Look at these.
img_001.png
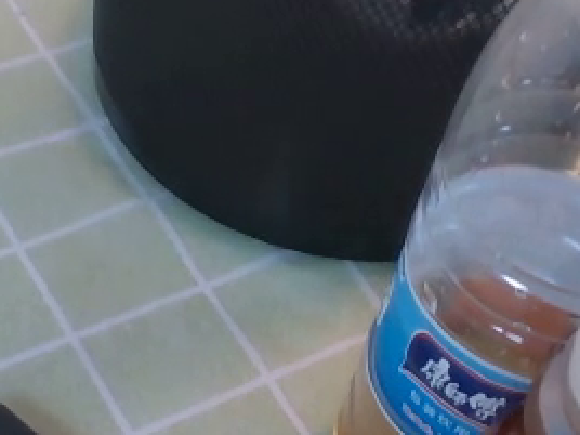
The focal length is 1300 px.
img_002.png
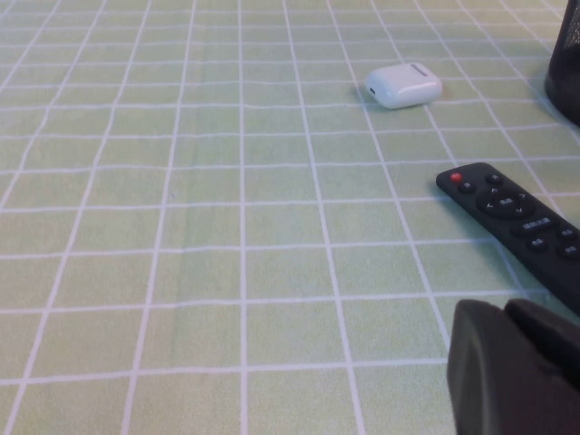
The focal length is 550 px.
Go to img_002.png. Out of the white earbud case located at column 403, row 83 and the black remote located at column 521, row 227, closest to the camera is the black remote.
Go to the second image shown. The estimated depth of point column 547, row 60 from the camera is 49.5cm.
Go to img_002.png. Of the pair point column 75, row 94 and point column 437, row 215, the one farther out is point column 75, row 94.
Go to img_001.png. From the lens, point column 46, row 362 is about 39.2cm away.
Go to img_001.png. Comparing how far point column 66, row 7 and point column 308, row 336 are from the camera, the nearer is point column 308, row 336.
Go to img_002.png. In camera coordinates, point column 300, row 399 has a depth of 23.8cm.
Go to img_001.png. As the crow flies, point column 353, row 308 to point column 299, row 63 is 10.4cm.
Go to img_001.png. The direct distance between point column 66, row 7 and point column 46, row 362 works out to 16.3cm.
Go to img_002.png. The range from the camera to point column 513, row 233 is 29.7cm.
